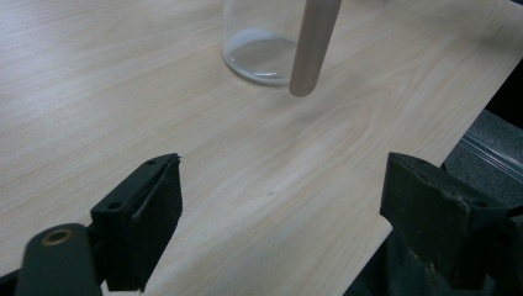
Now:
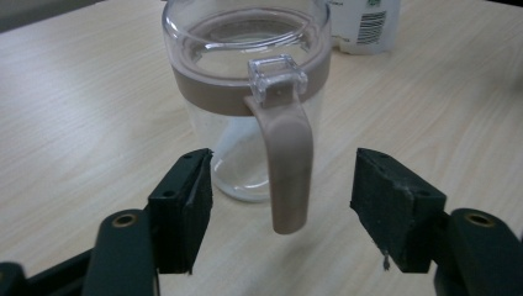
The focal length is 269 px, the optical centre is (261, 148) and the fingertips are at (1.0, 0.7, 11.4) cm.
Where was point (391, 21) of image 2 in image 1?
out of view
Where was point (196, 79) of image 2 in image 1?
out of view
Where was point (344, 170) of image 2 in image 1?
[341, 75]
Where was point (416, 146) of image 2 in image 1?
[400, 67]
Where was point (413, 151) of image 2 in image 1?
[398, 69]
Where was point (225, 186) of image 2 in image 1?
[240, 69]
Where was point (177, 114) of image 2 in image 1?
[193, 14]
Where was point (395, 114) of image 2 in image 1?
[385, 43]
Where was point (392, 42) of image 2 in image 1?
out of view
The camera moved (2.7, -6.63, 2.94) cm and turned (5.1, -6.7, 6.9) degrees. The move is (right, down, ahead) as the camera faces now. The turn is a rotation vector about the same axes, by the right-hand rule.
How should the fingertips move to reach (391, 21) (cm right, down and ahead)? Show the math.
Same point in image 1: out of view, so can't triangulate
Depth ≈ 26.3 cm
Right of the camera ≈ 12.9 cm
Down from the camera ≈ -12.5 cm
From the fingertips = (right, down, depth) - fingertips = (12.9, -12.5, 26.3) - (1.0, 0.7, 11.4) = (11.9, -13.2, 14.9) cm
Is that point where the fingertips would close? no
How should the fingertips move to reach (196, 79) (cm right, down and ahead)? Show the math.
Same point in image 1: out of view, so can't triangulate
Depth ≈ 12.5 cm
Right of the camera = (x - centre x) * depth / focal length = (196 - 261) * 12.5 / 269 = -3.0 cm
Down from the camera = (y - centre y) * depth / focal length = (79 - 148) * 12.5 / 269 = -3.2 cm
From the fingertips = (right, down, depth) - fingertips = (-3.0, -3.2, 12.5) - (1.0, 0.7, 11.4) = (-4.0, -3.9, 1.1) cm
Is that point where the fingertips would close? no
